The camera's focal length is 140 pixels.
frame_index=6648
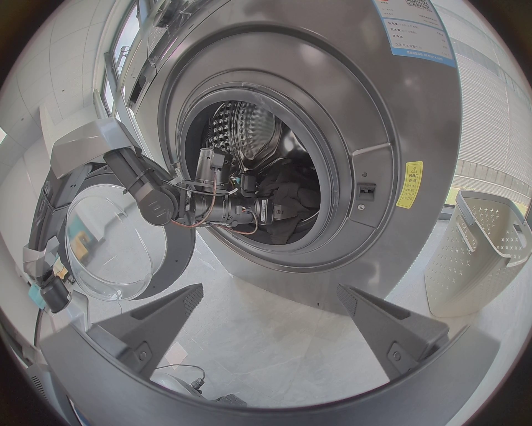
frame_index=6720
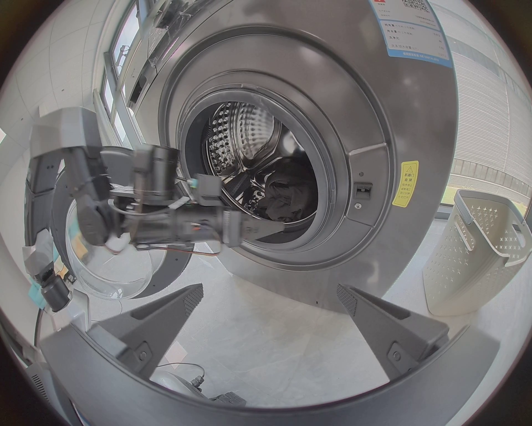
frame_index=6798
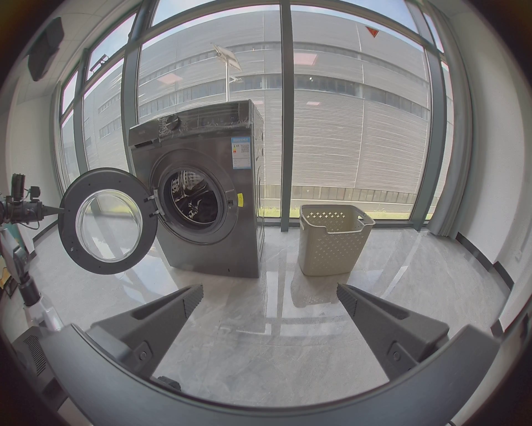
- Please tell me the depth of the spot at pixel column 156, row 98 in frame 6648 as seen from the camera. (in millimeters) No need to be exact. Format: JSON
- {"answer_mm": 184}
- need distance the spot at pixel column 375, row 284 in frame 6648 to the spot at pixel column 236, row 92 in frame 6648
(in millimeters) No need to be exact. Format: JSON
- {"answer_mm": 378}
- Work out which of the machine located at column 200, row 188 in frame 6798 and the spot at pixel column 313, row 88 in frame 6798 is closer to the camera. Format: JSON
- {"answer": "machine located at column 200, row 188 in frame 6798"}
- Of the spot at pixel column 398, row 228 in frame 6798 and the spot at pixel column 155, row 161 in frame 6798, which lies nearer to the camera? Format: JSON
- {"answer": "spot at pixel column 155, row 161 in frame 6798"}
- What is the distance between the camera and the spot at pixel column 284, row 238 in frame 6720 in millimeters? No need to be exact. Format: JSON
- {"answer_mm": 311}
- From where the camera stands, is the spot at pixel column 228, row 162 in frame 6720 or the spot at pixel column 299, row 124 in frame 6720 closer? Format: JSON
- {"answer": "spot at pixel column 299, row 124 in frame 6720"}
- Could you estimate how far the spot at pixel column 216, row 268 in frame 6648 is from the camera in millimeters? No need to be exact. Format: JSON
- {"answer_mm": 704}
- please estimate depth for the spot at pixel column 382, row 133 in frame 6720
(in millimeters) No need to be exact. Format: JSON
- {"answer_mm": 100}
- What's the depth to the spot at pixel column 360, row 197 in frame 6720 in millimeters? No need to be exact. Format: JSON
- {"answer_mm": 155}
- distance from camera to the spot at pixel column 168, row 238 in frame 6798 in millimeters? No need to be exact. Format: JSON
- {"answer_mm": 683}
